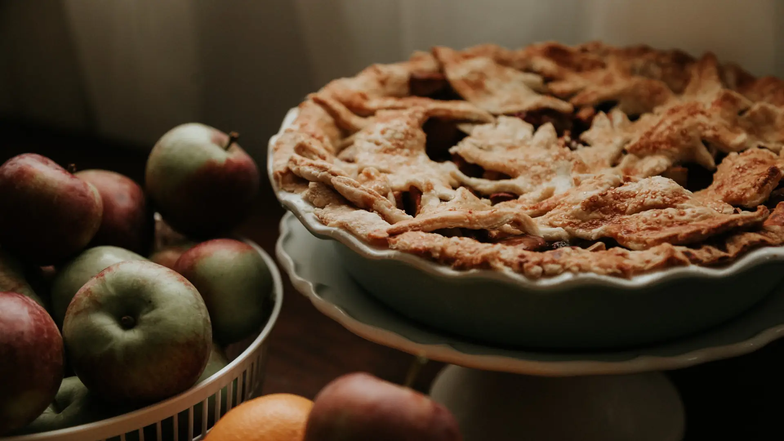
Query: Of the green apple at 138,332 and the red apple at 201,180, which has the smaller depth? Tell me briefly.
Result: It looks like the green apple is nearer.
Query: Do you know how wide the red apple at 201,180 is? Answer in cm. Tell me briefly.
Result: 7 cm
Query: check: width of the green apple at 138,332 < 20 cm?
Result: Yes.
